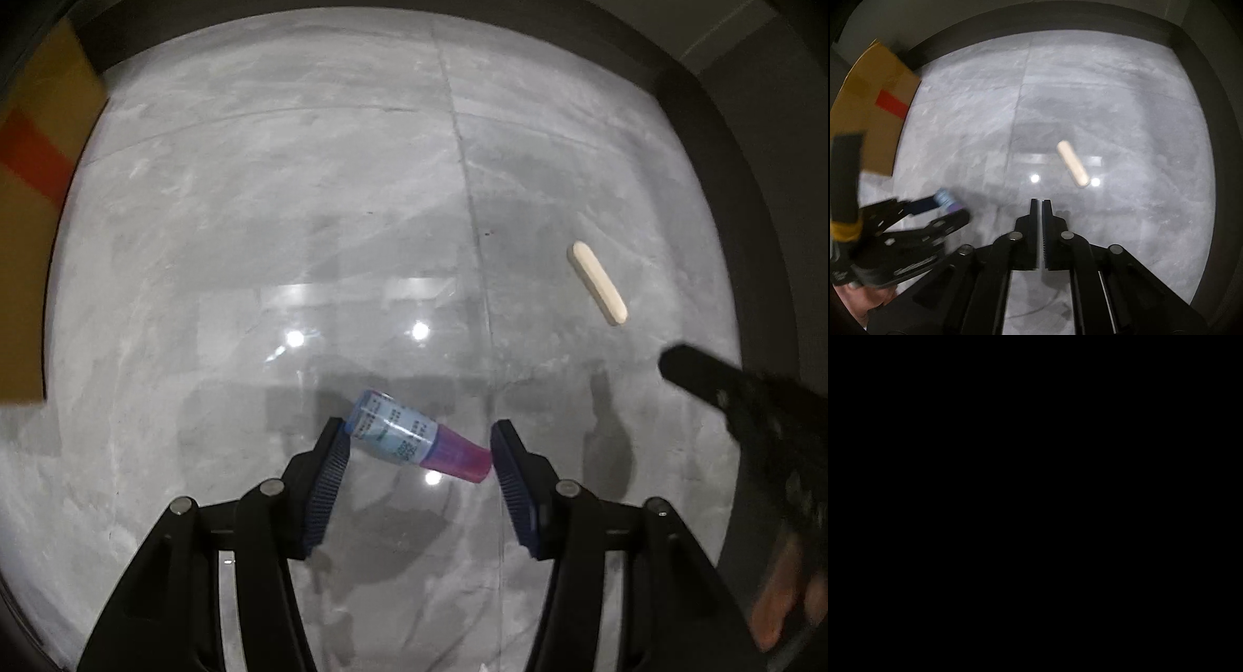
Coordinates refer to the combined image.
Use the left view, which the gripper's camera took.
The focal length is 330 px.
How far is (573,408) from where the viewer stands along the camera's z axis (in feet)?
0.567

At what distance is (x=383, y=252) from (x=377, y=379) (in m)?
0.064

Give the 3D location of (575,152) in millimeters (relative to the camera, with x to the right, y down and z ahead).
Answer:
(127, -147, 205)

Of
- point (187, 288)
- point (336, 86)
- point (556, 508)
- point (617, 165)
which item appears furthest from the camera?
point (617, 165)

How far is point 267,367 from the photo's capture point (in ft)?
0.466

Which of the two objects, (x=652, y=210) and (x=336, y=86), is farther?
(x=652, y=210)

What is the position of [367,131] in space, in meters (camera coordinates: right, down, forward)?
(-0.029, -0.126, 0.169)

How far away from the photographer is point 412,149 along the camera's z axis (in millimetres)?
173

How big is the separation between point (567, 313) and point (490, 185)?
0.091m

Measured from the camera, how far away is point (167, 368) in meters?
0.130

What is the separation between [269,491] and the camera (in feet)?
0.235

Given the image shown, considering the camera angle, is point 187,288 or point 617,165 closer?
point 187,288

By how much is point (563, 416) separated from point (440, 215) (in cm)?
13.5

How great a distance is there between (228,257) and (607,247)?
0.789ft

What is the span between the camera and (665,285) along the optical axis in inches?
8.20

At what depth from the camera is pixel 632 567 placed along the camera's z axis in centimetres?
5.1

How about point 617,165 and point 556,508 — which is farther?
point 617,165

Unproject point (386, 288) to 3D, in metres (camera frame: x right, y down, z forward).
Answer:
(-0.014, -0.024, 0.159)

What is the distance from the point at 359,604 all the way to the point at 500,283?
0.651 ft

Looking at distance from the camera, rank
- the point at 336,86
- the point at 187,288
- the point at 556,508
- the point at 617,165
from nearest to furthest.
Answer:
the point at 556,508 → the point at 187,288 → the point at 336,86 → the point at 617,165

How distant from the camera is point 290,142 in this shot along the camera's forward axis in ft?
0.519

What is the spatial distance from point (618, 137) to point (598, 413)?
0.869 feet

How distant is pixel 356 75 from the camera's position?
6.85 inches
